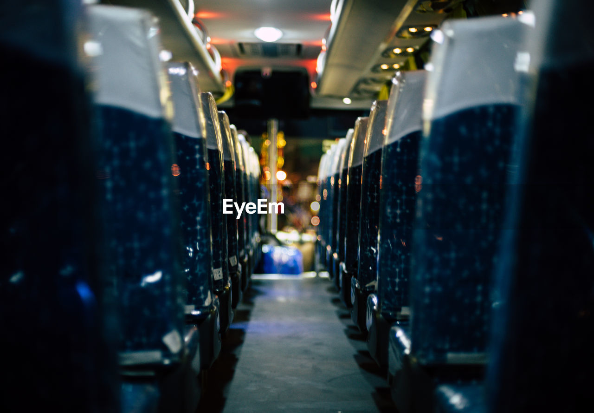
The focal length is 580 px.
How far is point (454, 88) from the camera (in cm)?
115.9
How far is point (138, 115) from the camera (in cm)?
115.3
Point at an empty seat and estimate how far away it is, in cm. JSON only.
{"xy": [463, 186], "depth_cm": 120.8}
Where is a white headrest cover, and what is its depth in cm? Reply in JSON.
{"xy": [473, 65], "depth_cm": 114.8}
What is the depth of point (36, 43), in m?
0.84
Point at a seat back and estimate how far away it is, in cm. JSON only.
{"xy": [140, 184], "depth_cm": 118.4}
